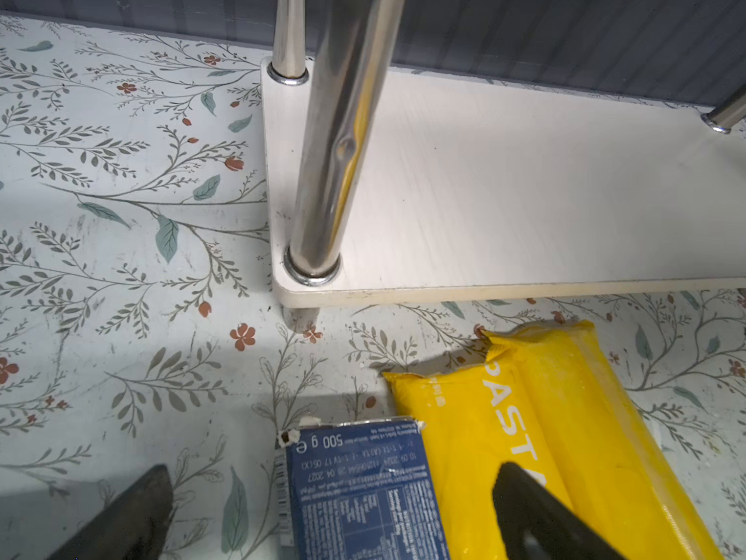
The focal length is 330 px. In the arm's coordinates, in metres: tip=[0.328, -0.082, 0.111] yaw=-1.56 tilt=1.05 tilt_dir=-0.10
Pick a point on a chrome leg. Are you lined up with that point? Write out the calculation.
Chrome leg: at (336, 152)
Going straight down, the gripper lands at: (306, 493)
Offset right in the image ≈ -0.005 m (measured parallel to the ground, though from here the point appears right of the landing spot)
Offset up in the image ≈ 0.086 m
Image right, in the arm's axes = (cos(yaw), sin(yaw)) = (cos(-1.56), sin(-1.56)) = (0.011, -1.000)
Image up, in the arm's axes = (-sin(yaw), cos(yaw)) = (1.000, 0.011)
Move = offset right · image right + offset up · image up = -0.005 · (0.011, -1.000) + 0.086 · (1.000, 0.011) = (0.086, 0.006) m
Goal = tip + move = (0.328, -0.082) + (0.086, 0.006) = (0.414, -0.076) m
Length of the move = √(0.086² + 0.006²) = 0.086 m
Lined up (within 0.02 m)? 0.086 ≥ 0.02, so no
